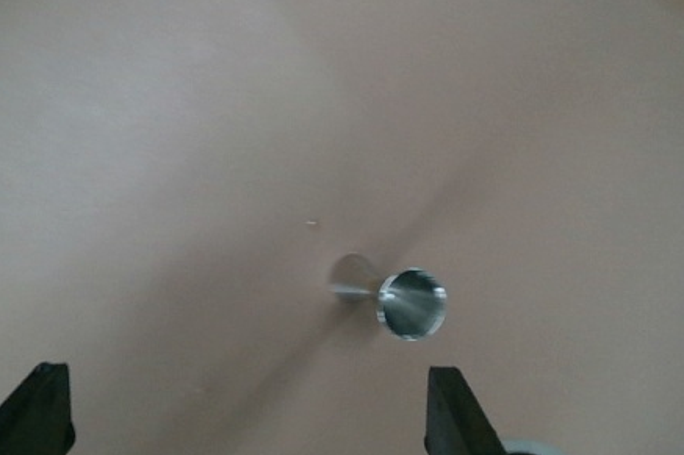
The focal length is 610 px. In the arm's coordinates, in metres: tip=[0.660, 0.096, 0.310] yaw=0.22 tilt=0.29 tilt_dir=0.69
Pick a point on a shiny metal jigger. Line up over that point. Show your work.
Shiny metal jigger: pixel (407, 297)
Spot straight below the gripper: (174, 244)
Offset right in the picture ≈ 0.151 m
Offset up in the picture ≈ -0.032 m
Picture right, in the arm's axes = (cos(yaw), sin(yaw)) = (cos(0.22), sin(0.22)) = (0.976, 0.218)
Picture up, in the arm's axes = (-sin(yaw), cos(yaw)) = (-0.218, 0.976)
Move = offset right · picture right + offset up · picture up = 0.151 · (0.976, 0.218) + (-0.032) · (-0.218, 0.976) = (0.154, 0.002) m
Goal = tip + move = (0.660, 0.096) + (0.154, 0.002) = (0.814, 0.098) m
Distance to move = √(0.154² + 0.002²) = 0.154 m
Lined up to begin with (within 0.02 m)? 0.154 ≥ 0.02, so no
